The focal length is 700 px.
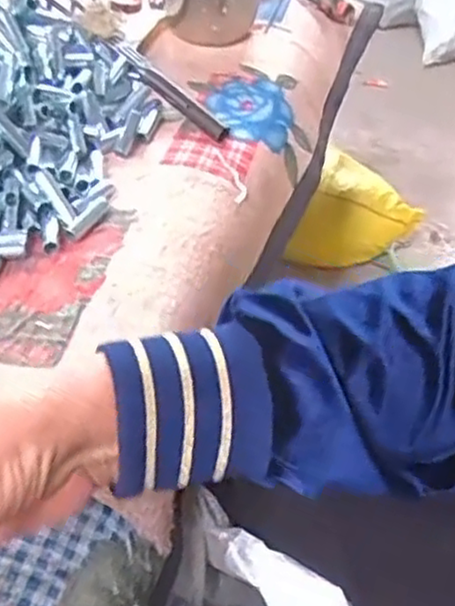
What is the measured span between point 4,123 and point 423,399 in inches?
14.70

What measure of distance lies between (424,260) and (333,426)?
1.193 meters

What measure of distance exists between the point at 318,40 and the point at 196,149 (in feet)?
1.064

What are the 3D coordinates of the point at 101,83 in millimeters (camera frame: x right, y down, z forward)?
(-113, -196, 644)

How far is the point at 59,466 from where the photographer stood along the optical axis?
257 mm

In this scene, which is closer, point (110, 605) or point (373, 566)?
point (110, 605)

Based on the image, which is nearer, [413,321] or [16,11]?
[413,321]

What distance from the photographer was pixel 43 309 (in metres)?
0.454

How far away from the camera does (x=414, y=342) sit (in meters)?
0.305

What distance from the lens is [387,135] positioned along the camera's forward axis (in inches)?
66.66

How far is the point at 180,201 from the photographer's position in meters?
0.540

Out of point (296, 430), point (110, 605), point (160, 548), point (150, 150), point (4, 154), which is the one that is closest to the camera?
point (296, 430)

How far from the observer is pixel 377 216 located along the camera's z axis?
1273 mm

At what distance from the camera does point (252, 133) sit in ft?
2.097

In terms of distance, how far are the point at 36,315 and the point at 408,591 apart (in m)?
0.285

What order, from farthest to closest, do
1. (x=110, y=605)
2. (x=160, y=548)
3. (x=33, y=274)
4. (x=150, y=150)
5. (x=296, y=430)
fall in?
1. (x=150, y=150)
2. (x=33, y=274)
3. (x=160, y=548)
4. (x=110, y=605)
5. (x=296, y=430)

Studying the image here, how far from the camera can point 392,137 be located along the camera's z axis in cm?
169.0

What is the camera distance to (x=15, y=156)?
533 mm

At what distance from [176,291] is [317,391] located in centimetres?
21.2

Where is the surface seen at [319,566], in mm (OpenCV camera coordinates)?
(57, 164, 426)

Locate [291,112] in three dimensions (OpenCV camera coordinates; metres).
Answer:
(0.064, -0.188, 0.705)

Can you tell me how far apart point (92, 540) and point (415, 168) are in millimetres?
1432

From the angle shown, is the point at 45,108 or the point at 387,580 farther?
the point at 45,108
